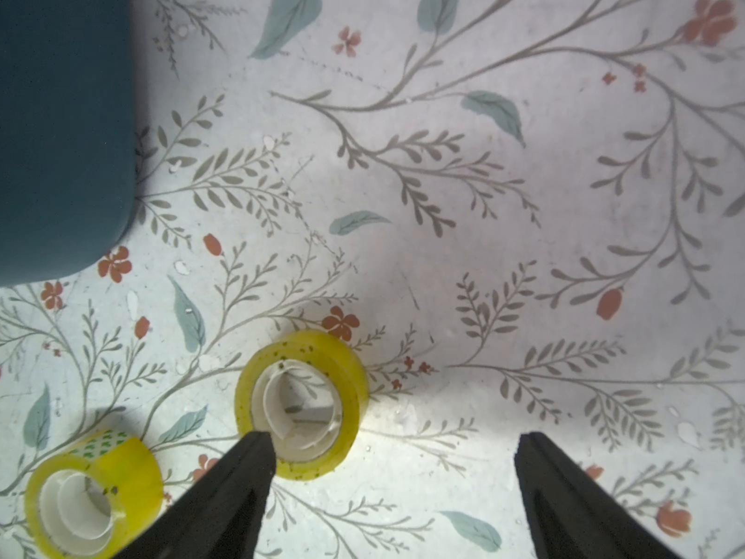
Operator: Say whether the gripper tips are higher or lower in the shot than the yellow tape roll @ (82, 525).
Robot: higher
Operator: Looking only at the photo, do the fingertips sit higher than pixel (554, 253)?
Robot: no
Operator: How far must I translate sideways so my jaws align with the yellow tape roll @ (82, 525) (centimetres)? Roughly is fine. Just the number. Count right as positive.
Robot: -14
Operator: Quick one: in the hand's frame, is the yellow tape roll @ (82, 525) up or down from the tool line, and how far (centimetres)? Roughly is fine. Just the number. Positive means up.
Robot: -7
